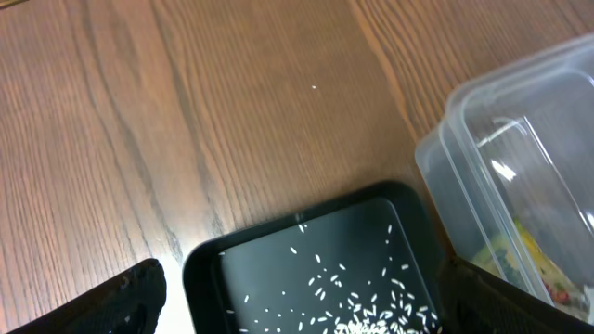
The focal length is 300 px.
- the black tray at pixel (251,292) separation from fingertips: 179 mm
